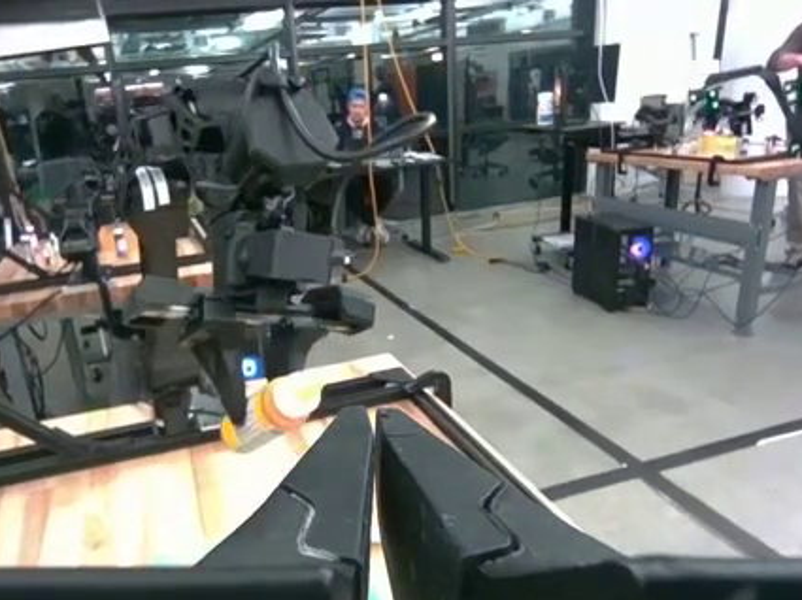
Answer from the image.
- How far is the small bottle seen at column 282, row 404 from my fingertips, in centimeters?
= 33.0
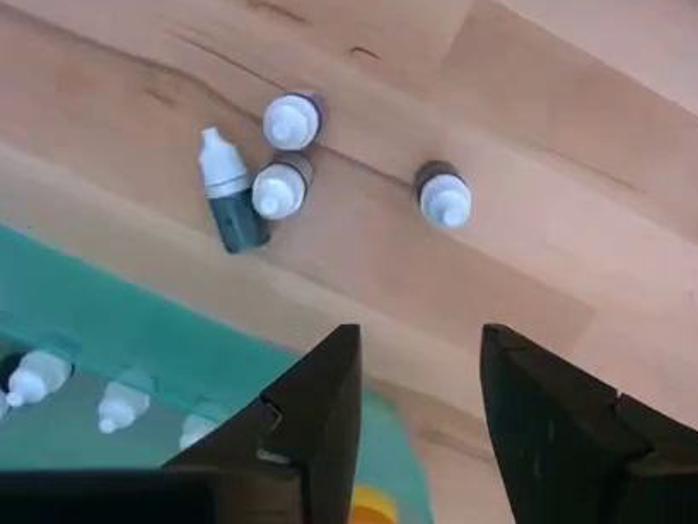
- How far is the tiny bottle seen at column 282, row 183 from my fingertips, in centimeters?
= 10.1
